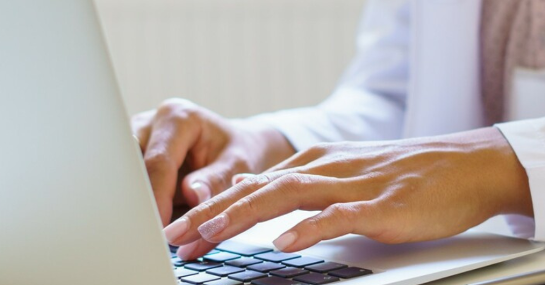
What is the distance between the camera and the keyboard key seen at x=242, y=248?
Around 18.2 in.
